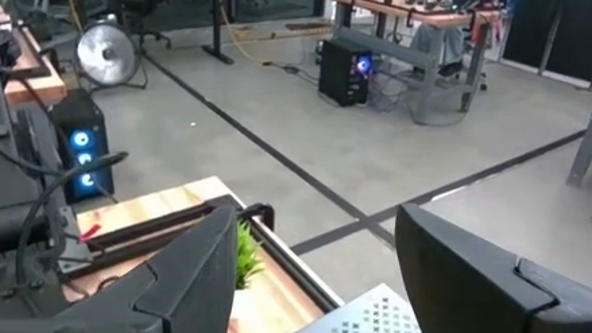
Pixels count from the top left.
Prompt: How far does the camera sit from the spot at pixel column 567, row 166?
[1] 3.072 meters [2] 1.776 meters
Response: [1] 3.072 meters

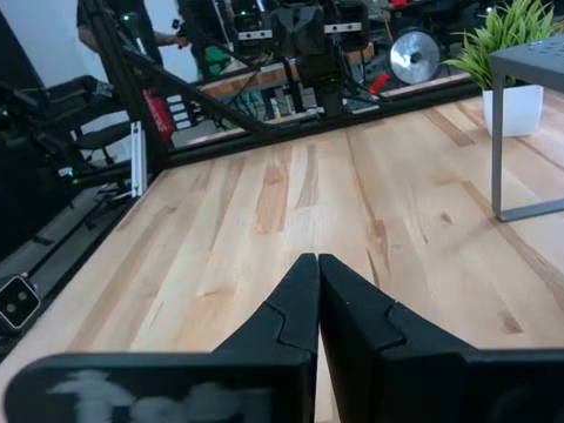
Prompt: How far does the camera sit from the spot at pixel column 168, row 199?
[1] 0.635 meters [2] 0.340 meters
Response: [1] 0.635 meters

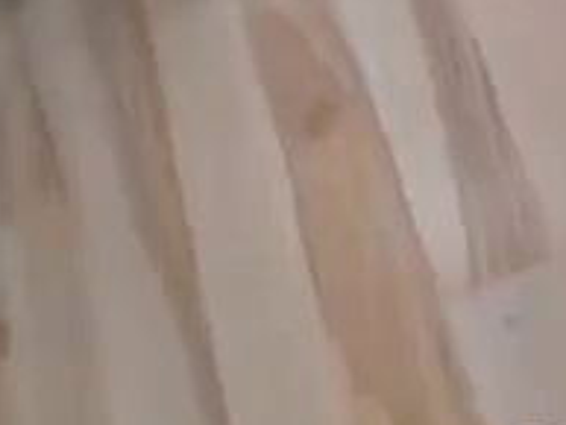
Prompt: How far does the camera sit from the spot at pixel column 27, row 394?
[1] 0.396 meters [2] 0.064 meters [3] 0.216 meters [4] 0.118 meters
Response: [1] 0.396 meters

